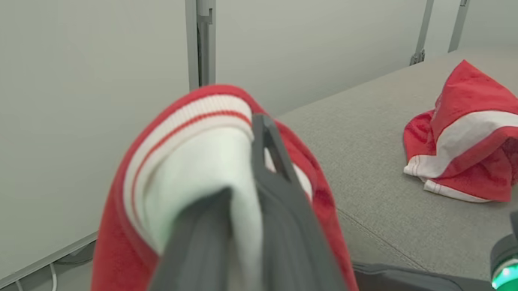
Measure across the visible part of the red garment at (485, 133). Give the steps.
Physical span ≈ 14.3 cm
Endpoints: (435, 192), (516, 98)
Span in pixels = sqrt((516 - 435)^2 + (192 - 98)^2) = 124 px
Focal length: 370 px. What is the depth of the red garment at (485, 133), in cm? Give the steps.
Distance = focal length * physical span / span in pixels = 370 * 14.3 / 124 = 42.7 cm
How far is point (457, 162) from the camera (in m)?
0.43
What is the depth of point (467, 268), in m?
0.36
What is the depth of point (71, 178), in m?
0.67
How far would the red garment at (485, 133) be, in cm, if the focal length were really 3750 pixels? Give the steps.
Distance = focal length * physical span / span in pixels = 3750 * 14.3 / 124 = 432.5 cm
